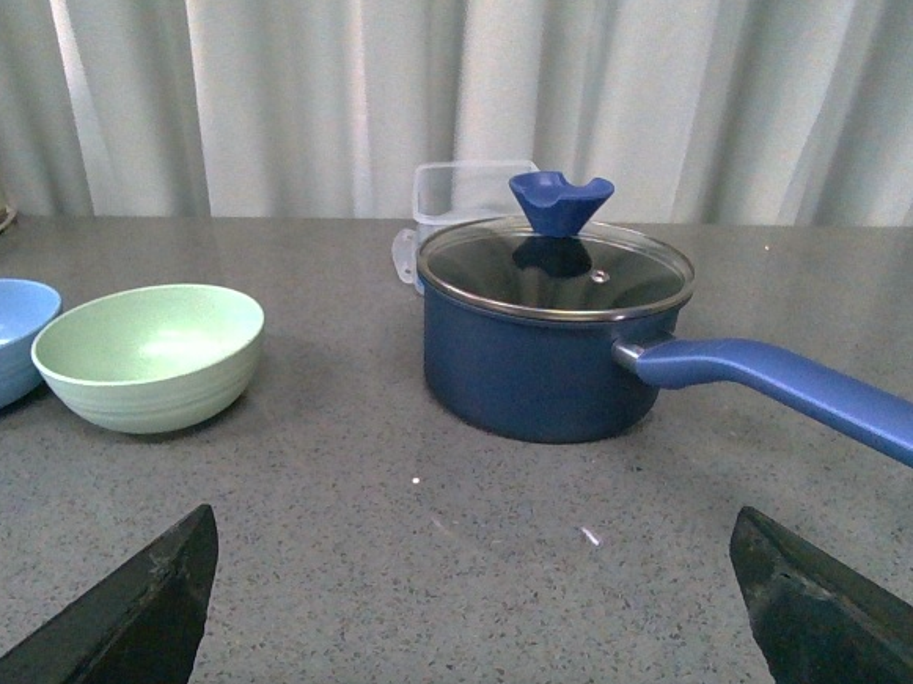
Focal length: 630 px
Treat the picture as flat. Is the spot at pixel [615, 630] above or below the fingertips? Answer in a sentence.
The spot at pixel [615, 630] appears below the fingertips in the picture.
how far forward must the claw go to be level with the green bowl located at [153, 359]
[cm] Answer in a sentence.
Along where the gripper points, the separation between its tips and the green bowl located at [153, 359] is 31.4 cm.
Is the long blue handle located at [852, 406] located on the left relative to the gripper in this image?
No
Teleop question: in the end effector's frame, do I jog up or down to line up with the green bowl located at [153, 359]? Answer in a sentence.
For pointing at the green bowl located at [153, 359], the required vertical shift in gripper coordinates is down.
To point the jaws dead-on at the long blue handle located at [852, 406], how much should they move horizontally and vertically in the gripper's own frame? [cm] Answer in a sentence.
Aligning the claw with the long blue handle located at [852, 406] in the end effector's frame takes 16.3 cm right and 5.9 cm down.
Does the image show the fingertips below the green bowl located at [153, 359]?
Yes.
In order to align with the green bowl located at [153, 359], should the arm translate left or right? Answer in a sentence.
Relative to my fingers, the green bowl located at [153, 359] is on my left.
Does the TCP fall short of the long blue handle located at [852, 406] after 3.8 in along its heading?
Yes
